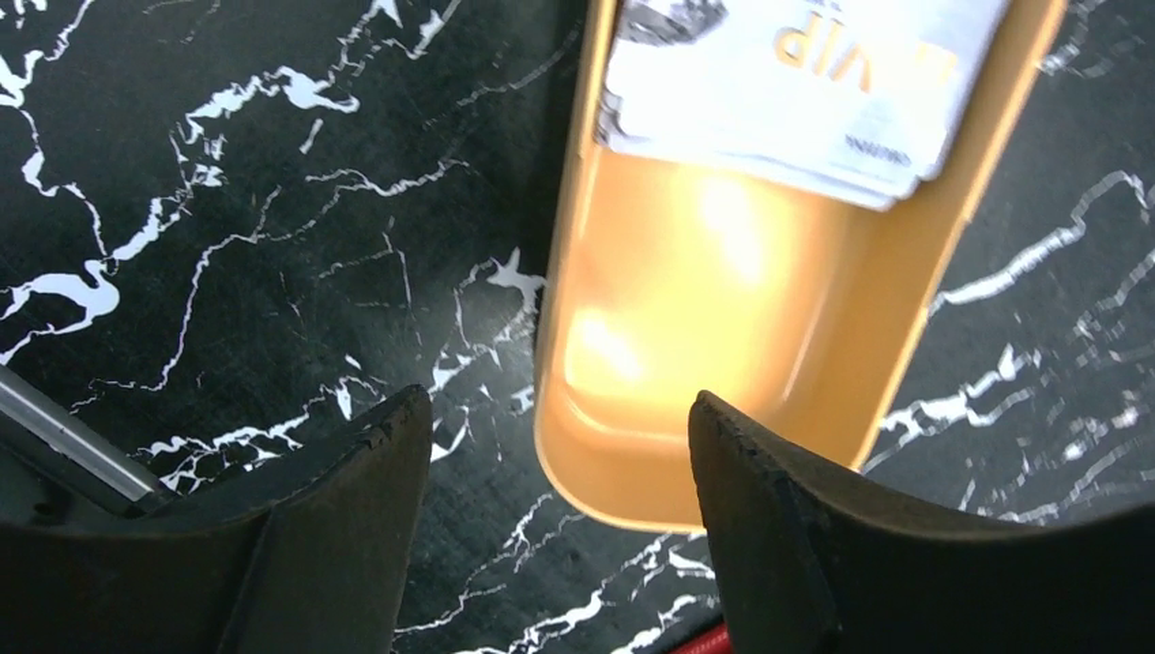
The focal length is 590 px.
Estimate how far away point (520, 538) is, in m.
0.238
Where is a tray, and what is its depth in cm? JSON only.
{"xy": [740, 286], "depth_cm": 19.8}
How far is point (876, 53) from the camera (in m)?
0.139
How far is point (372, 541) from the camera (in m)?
0.104
